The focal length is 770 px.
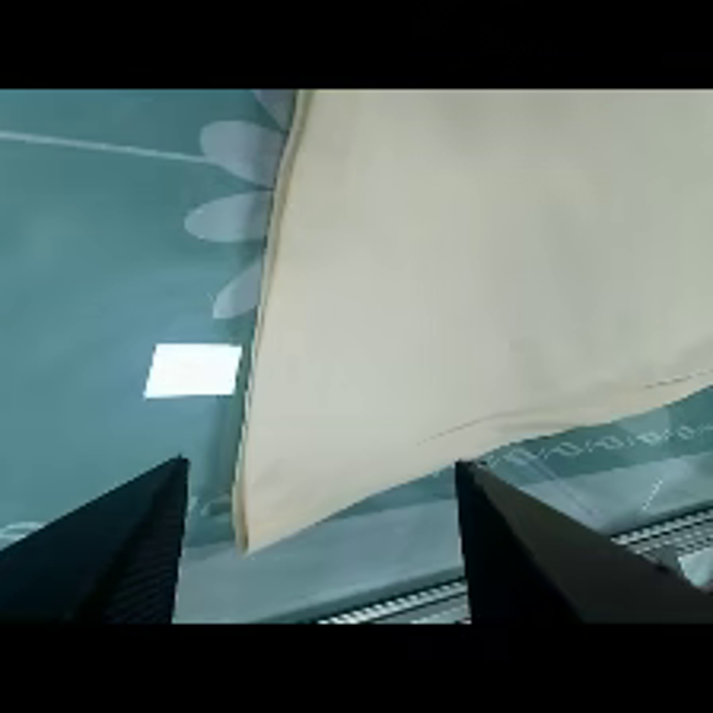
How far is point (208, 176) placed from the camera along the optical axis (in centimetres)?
19.4

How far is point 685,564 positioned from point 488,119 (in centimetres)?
47.5

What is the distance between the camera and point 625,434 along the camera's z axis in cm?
40.3

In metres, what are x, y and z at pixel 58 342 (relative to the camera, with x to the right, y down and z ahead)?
(-0.070, -0.007, 0.196)

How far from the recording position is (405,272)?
0.247m

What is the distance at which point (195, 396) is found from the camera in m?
0.229

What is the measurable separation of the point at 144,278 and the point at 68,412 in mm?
43

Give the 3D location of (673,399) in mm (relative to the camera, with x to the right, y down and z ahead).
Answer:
(182, 16, 408)

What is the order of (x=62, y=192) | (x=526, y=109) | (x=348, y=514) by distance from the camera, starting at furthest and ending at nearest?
(x=348, y=514) → (x=526, y=109) → (x=62, y=192)

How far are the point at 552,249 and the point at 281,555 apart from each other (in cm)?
15.4

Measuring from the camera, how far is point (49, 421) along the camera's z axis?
0.207 m

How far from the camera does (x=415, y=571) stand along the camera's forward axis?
361 mm

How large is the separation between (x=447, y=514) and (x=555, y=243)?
0.439ft

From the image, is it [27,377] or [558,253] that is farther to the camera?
[558,253]

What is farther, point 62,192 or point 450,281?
point 450,281

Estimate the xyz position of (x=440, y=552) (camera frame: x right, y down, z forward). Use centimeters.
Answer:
(5.2, 8.7, 36.4)

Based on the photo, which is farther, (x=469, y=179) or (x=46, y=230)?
(x=469, y=179)

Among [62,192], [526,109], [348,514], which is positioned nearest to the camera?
[62,192]

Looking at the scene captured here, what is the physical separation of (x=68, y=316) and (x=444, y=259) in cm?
12.2

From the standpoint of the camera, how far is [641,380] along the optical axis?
1.227 feet

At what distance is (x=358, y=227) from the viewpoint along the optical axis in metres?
0.226

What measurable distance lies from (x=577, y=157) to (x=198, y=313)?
142mm

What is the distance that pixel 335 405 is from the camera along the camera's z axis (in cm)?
26.4
